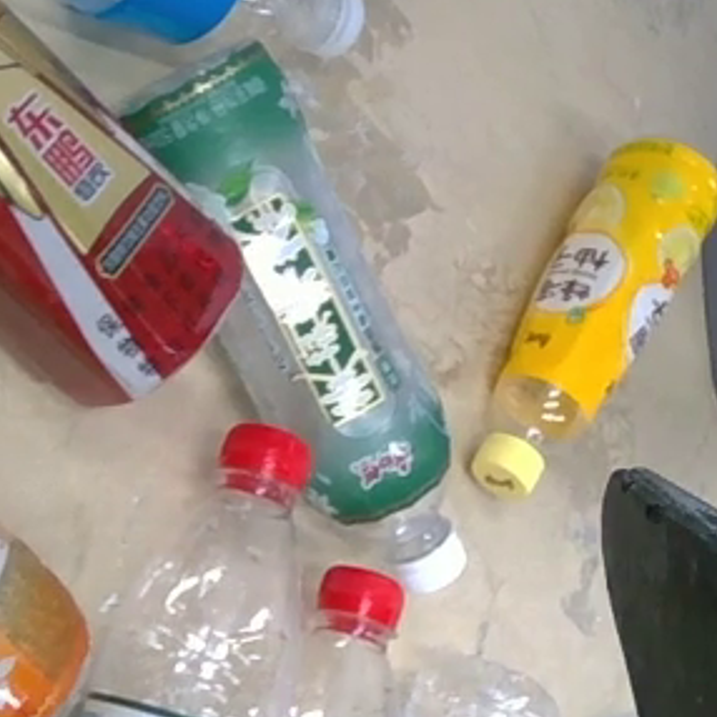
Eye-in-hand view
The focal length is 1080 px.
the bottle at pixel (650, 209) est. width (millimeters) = 58
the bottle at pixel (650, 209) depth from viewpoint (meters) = 0.552
